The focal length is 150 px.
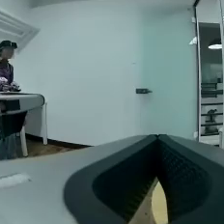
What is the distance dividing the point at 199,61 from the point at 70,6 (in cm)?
233.9

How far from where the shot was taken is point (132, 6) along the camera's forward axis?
1.810 metres

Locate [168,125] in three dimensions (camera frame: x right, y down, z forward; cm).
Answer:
(79.0, 23.0, 204.6)

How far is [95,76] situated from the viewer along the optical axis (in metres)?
2.238

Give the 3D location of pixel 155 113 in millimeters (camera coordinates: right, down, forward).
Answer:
(601, 37, 2065)

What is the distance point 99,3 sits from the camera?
1978 millimetres

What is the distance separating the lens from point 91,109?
2.376 m

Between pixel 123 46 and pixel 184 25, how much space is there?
96.5 centimetres

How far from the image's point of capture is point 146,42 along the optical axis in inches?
73.45

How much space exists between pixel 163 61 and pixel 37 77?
7.281 ft

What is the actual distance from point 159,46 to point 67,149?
7.335ft

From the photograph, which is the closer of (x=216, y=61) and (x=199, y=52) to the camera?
(x=199, y=52)

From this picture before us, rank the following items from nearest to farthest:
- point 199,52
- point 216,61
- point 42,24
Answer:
point 199,52, point 216,61, point 42,24

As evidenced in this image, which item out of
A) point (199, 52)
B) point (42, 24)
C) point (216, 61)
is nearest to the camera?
point (199, 52)

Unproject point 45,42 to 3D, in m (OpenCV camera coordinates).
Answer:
(-1.267, -1.149, 2.443)

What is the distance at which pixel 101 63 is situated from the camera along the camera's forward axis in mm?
2157

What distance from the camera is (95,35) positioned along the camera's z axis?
2102 millimetres

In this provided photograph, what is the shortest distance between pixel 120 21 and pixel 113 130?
165.0cm

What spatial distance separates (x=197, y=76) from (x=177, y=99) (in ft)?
1.458

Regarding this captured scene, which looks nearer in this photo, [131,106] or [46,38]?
[131,106]

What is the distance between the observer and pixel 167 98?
1955mm

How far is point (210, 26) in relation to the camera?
172.4 cm

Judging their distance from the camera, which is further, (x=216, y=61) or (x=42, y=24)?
(x=42, y=24)
